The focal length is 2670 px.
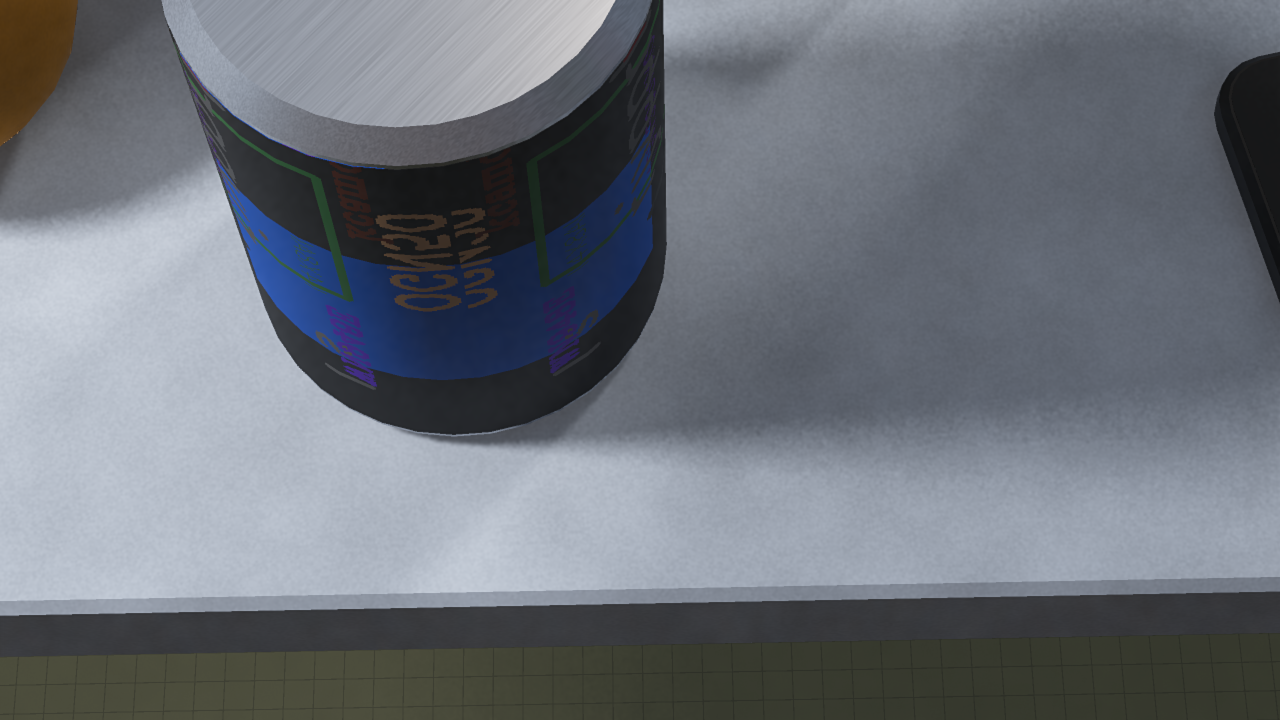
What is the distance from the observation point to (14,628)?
0.471 m

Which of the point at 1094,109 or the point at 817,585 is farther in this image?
the point at 1094,109

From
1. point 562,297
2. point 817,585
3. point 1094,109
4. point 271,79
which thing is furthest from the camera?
point 1094,109

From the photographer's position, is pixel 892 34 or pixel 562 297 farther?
pixel 892 34

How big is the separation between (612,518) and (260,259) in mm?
79

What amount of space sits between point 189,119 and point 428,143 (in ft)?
0.451

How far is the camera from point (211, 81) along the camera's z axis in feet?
1.251

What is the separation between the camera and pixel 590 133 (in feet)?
1.283

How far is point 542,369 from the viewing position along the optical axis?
0.452 m

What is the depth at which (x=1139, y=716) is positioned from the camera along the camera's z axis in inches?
53.50

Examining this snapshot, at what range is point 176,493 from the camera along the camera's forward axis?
1.545 feet

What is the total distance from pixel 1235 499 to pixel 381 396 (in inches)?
5.89

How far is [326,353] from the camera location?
0.452m

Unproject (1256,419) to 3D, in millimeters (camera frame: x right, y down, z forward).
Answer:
(109, 11, 473)

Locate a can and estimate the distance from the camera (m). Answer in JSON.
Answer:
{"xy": [441, 192], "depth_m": 0.385}

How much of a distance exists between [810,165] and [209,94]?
14.5 cm

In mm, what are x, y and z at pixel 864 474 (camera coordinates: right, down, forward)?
(39, 20, 470)

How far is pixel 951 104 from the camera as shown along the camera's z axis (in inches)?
19.66
